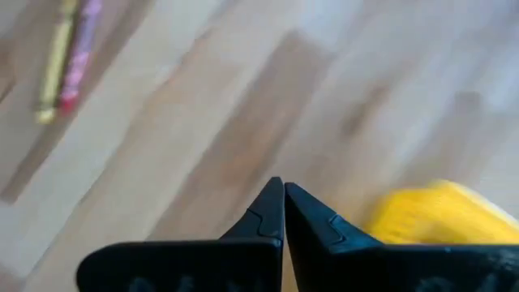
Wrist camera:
Prompt: fingertips to the crayons, forward component along the tool axis only in millimetres? Digits only.
Response: 92

Prompt: left or right of the jaws: the crayons
Response: left

Prompt: Which vertical way does the arm shift, in its camera's picture, to aim straight at the crayons?
Response: up

